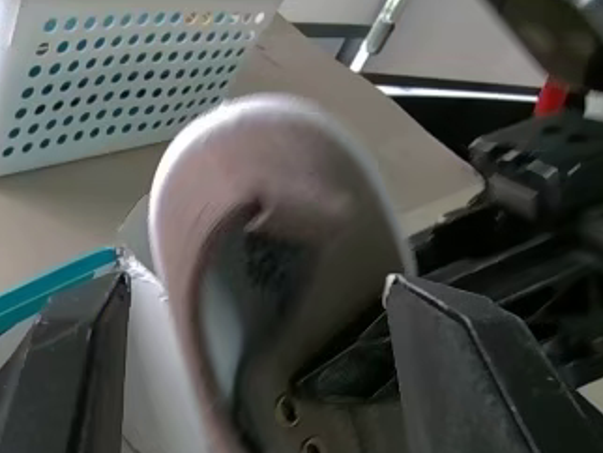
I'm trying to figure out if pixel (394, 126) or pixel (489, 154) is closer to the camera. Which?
pixel (489, 154)
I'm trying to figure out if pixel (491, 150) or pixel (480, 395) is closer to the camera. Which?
pixel (480, 395)
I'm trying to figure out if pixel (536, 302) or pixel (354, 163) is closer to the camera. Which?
pixel (354, 163)
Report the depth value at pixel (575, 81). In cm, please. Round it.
18
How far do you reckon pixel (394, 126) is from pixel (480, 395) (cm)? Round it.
73
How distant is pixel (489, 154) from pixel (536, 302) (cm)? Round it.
4
